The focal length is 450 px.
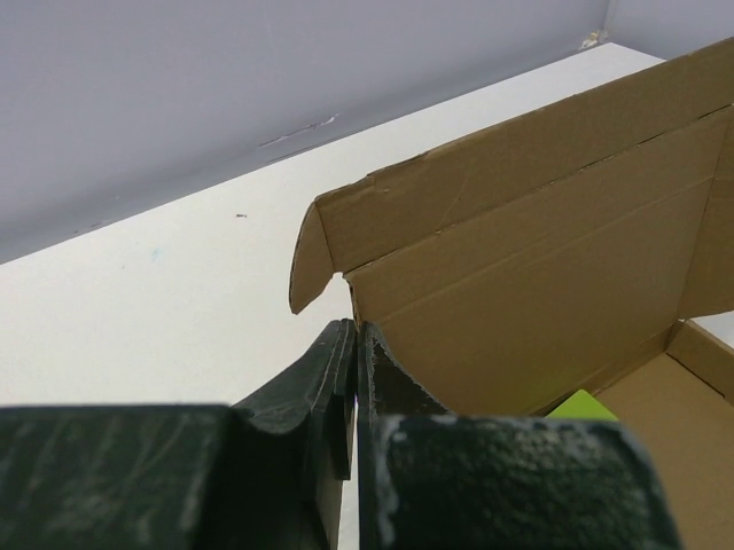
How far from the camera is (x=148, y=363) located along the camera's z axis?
12.91 inches

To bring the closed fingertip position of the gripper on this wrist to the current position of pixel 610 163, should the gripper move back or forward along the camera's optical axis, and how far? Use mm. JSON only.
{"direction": "forward", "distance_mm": 22}

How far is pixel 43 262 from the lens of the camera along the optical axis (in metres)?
0.423

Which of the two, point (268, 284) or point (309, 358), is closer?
point (309, 358)

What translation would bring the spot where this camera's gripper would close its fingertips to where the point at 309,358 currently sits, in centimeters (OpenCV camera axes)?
(-1.0, 0.2, -4.3)

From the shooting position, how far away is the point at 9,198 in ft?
1.446

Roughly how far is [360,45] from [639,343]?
0.434m

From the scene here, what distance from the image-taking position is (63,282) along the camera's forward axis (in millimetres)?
401

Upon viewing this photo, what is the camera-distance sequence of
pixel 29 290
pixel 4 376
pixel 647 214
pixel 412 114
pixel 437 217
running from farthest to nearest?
1. pixel 412 114
2. pixel 29 290
3. pixel 4 376
4. pixel 647 214
5. pixel 437 217

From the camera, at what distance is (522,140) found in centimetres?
14.8

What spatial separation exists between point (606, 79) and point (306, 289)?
0.578 metres

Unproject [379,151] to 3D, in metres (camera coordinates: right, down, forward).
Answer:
(0.008, -0.140, 0.493)

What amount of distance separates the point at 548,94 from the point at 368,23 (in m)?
0.230

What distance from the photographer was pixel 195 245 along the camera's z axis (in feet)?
1.366

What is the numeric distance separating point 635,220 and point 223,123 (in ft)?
1.427

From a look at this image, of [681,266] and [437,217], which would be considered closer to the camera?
[437,217]

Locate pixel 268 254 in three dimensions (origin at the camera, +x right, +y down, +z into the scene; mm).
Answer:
(-91, -22, 396)

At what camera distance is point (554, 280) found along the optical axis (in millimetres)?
194

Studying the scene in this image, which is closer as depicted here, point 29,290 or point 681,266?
point 681,266

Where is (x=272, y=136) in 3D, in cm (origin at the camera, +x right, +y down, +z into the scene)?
(-11.8, -16.9, 53.0)

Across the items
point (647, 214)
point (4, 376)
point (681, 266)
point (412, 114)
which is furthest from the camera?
point (412, 114)

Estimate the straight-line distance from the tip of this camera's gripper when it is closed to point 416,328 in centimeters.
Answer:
2.9

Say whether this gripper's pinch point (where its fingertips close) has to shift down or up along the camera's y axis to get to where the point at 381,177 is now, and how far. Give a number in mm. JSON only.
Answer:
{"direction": "up", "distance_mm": 46}

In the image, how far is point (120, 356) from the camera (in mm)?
335

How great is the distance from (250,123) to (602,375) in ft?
1.437

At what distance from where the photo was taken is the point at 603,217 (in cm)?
18.7

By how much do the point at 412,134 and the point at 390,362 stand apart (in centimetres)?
44.8
